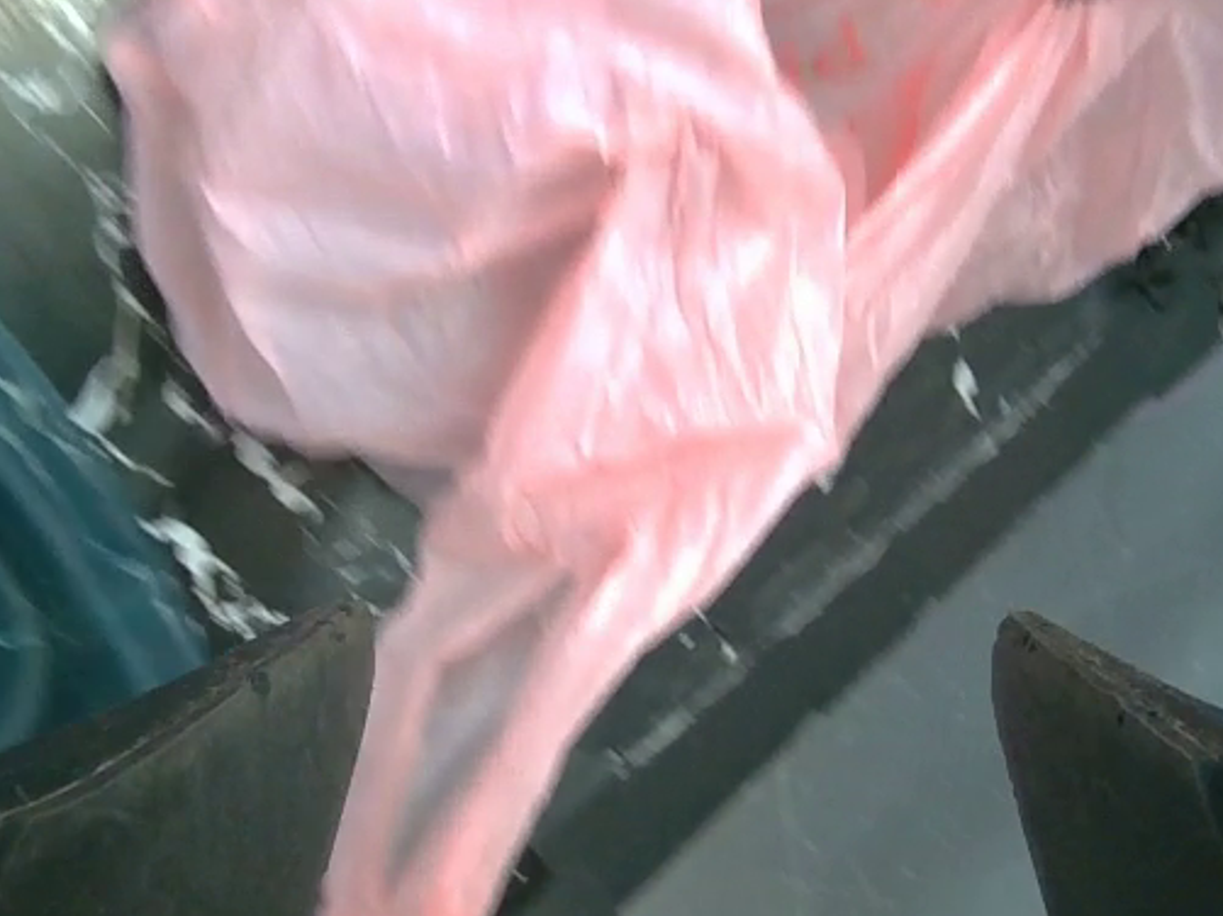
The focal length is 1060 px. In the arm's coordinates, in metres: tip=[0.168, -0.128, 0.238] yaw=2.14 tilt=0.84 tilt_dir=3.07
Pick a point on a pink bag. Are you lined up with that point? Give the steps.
Pink bag: pixel (563, 220)
Going straight down, the gripper lands at: (478, 517)
Error right in the image ≈ 0.020 m
Error up in the image ≈ 0.057 m
Image right, in the arm's axes = (cos(yaw), sin(yaw)) = (cos(2.14), sin(2.14)) = (-0.539, 0.842)
Image up, in the arm's axes = (-sin(yaw), cos(yaw)) = (-0.842, -0.539)
Move = error right × image right + error up × image up = 0.020 × (-0.539, 0.842) + 0.057 × (-0.842, -0.539) = (-0.059, -0.014) m
Goal = tip + move = (0.168, -0.128) + (-0.059, -0.014) = (0.109, -0.142) m
Distance to move = √((-0.059)² + (-0.014)²) = 0.061 m
Lined up (within 0.02 m)? 0.061 ≥ 0.02, so no
